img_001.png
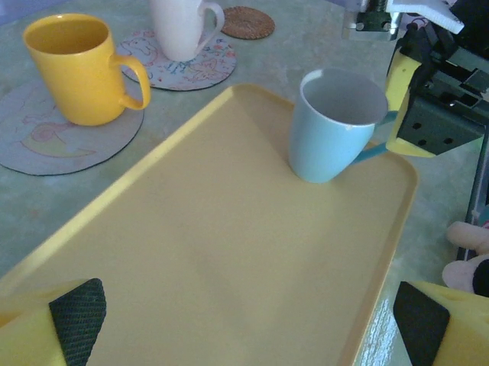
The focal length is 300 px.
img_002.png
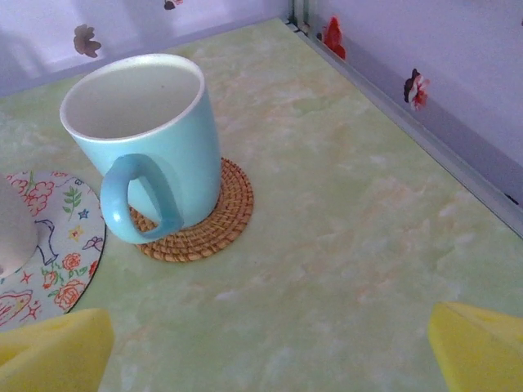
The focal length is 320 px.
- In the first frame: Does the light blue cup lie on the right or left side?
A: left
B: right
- B
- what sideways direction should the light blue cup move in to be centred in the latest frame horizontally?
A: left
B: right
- B
